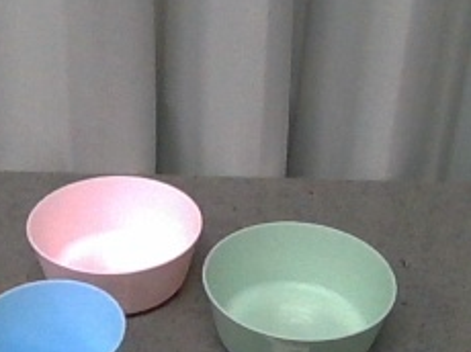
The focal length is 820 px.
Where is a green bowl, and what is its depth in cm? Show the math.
Pixel: (302, 293)
Endpoints: (211, 301), (394, 301)
Size in pixels = 394 - 211 = 183 px
True size ~ 11.3 cm
Depth = focal length * true size / size in pixels = 820 * 11.3 / 183 = 50.6 cm
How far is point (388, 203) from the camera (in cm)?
67.8
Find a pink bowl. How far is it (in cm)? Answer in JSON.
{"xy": [119, 236], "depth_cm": 61.0}
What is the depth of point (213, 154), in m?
0.719
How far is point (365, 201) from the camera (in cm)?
68.1
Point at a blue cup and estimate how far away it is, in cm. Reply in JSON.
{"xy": [48, 338], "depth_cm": 45.2}
